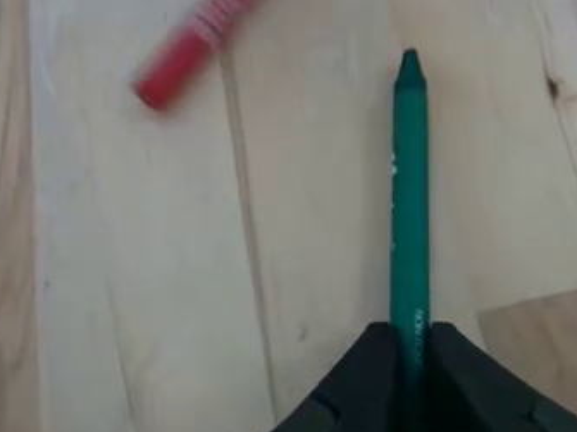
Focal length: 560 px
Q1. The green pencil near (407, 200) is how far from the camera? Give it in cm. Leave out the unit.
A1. 8.8

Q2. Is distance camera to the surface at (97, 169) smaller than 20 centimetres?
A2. Yes.

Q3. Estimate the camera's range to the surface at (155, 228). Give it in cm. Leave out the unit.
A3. 8.9

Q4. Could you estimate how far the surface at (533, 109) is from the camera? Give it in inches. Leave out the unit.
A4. 3.5

